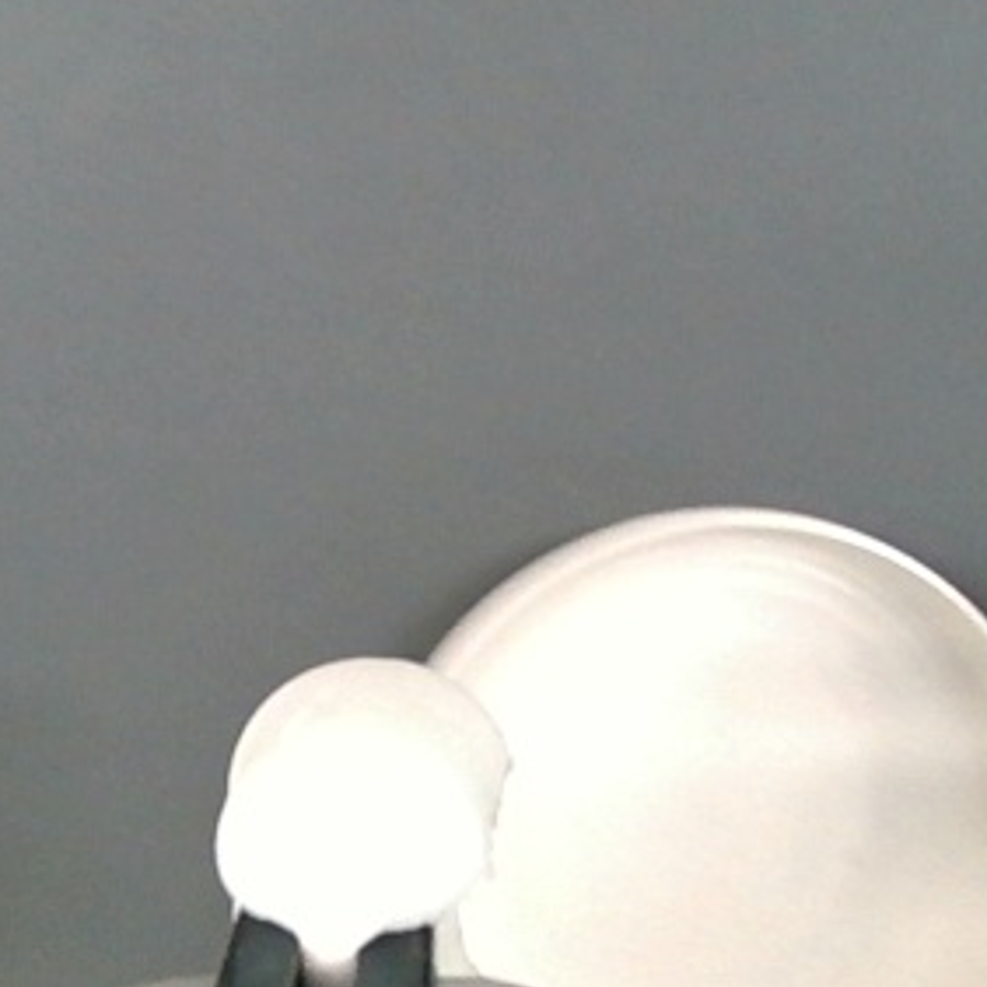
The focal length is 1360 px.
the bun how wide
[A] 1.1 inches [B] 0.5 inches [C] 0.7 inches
[A] 1.1 inches
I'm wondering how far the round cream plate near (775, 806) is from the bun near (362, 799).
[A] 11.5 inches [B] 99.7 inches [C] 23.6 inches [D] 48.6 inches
[A] 11.5 inches
